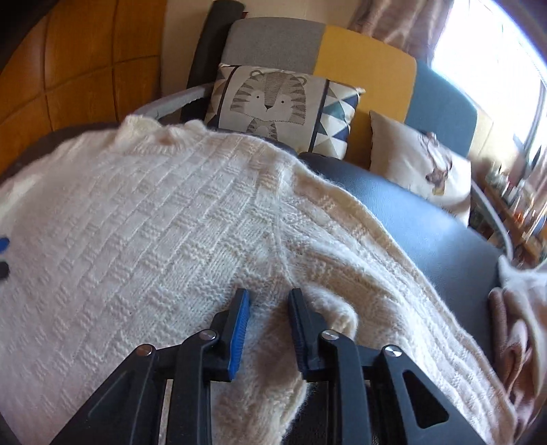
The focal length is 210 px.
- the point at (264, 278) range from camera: 12.6 cm.
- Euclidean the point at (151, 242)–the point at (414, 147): 73.2 cm.
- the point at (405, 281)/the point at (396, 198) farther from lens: The point at (396, 198).
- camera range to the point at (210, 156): 19.8 cm.
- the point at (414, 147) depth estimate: 50.9 cm.
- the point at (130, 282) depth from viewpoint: 10.7 cm.
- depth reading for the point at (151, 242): 12.8 cm.
